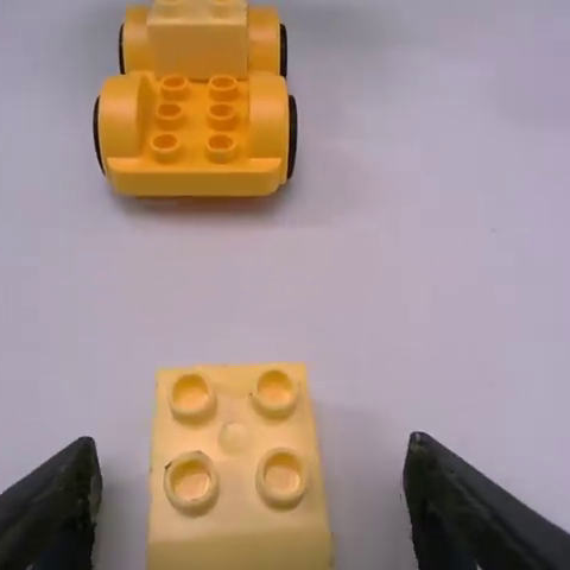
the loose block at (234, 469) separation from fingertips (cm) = 1.2
